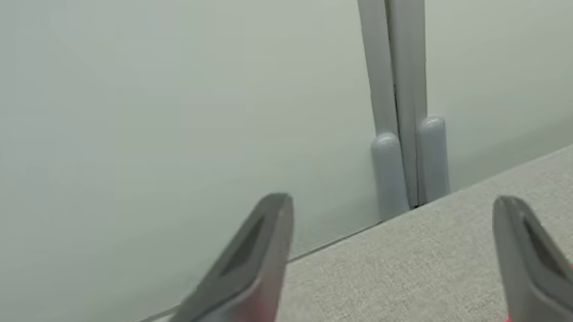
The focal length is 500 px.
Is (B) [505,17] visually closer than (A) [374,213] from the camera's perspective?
Yes

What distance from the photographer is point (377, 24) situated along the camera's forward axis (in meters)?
0.532

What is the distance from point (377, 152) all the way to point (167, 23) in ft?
0.928

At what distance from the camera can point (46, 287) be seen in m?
0.616

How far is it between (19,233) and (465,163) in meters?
0.540

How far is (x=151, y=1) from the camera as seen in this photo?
1.557ft

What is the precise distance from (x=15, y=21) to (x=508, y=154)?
59.0cm

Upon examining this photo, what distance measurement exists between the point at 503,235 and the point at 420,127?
555mm

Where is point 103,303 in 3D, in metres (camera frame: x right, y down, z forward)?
(-0.220, 0.174, 0.648)

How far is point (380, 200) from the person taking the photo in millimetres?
664

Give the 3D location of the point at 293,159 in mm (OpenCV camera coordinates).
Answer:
(10, -2, 599)

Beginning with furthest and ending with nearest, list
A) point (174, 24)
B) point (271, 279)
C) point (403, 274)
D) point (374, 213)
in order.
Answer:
point (374, 213), point (174, 24), point (403, 274), point (271, 279)

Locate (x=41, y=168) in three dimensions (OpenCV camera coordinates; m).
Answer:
(-0.237, 0.008, 0.537)

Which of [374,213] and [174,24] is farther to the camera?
[374,213]

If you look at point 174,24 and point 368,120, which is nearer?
point 174,24

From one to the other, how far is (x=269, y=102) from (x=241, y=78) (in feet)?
0.131

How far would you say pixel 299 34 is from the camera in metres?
0.519

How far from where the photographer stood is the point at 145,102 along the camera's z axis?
523mm

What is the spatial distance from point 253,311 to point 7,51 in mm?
467

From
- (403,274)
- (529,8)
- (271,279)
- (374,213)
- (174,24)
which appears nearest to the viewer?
(271,279)

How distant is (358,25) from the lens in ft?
1.732

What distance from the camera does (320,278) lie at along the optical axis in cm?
35.3

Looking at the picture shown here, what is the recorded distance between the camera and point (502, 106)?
0.631m
